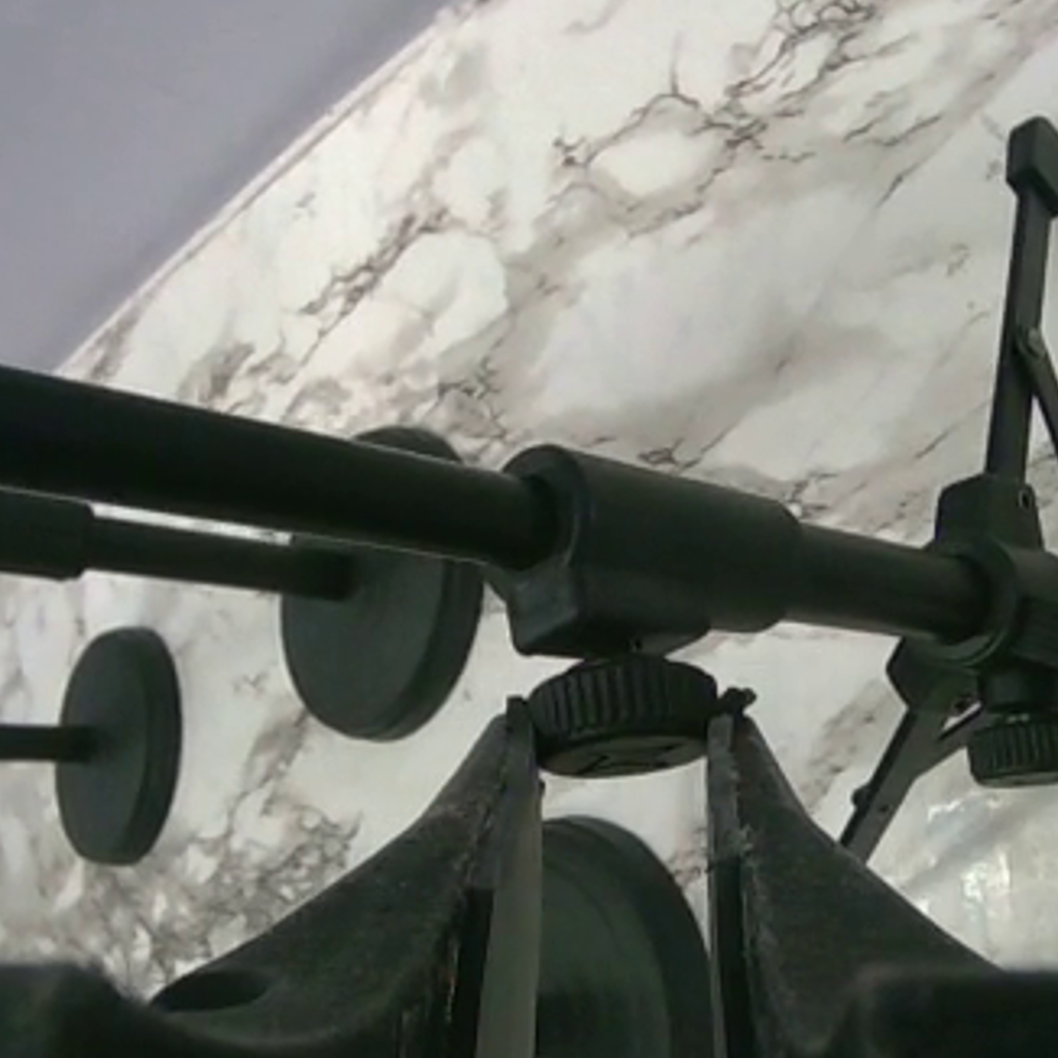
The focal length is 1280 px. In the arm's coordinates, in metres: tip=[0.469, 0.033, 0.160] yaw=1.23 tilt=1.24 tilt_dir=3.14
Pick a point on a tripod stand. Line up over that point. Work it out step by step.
Tripod stand: pixel (705, 566)
Where the gripper would land: (1037, 782)
Gap right in the picture ≈ 0.010 m (measured parallel to the ground, though from here the point appears left of the landing spot)
Gap up in the picture ≈ 0.020 m
Picture right, in the arm's axes = (cos(yaw), sin(yaw)) = (cos(1.23), sin(1.23)) = (0.334, 0.942)
Picture up, in the arm's axes = (-sin(yaw), cos(yaw)) = (-0.942, 0.334)
Move = gap right × picture right + gap up × picture up = 0.010 × (0.334, 0.942) + 0.020 × (-0.942, 0.334) = (-0.015, 0.016) m
Goal = tip + move = (0.469, 0.033) + (-0.015, 0.016) = (0.454, 0.049) m
Length of the move = √((-0.015)² + 0.016²) = 0.022 m
Already lined up (within 0.02 m)? 0.022 ≥ 0.02, so no
